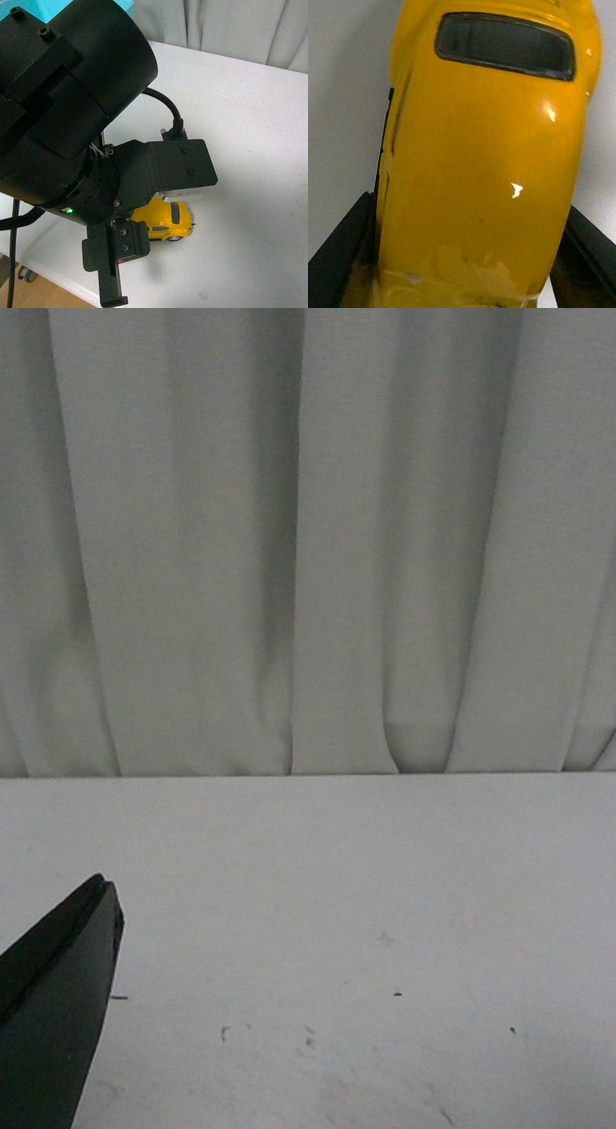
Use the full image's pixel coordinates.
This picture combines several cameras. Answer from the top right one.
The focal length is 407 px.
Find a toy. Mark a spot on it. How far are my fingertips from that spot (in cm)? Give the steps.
Where the fingertips would meet: pixel (450, 195), depth: about 10.2 cm
Toy: pixel (487, 164), depth: about 7.0 cm
Ahead = object depth - fingertip depth = 7.0 - 10.2 = -3.2 cm
Right of the fingertips: about 0.4 cm
Down from the fingertips: about -1.2 cm
Distance = sqrt(ahead^2 + right^2 + down^2) = sqrt((-3.2)^2 + 0.4^2 + (-1.2)^2) = 3.4 cm
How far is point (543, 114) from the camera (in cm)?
6.9
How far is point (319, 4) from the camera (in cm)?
10.7
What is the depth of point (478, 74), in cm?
7.0
